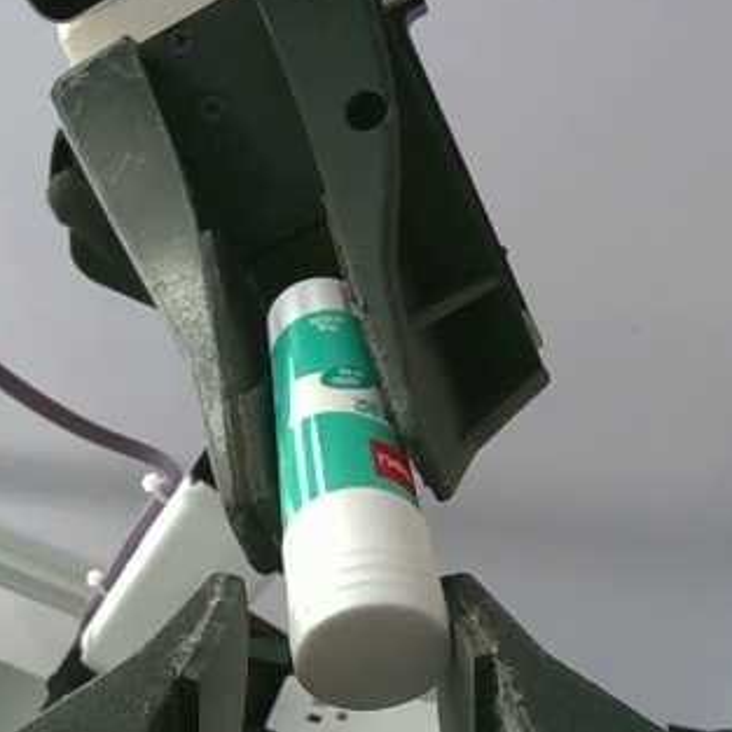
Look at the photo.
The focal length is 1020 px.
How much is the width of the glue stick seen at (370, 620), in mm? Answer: About 18 millimeters, judging by the image.
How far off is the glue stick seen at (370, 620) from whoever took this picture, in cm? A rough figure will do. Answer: Looks like 12 centimeters.
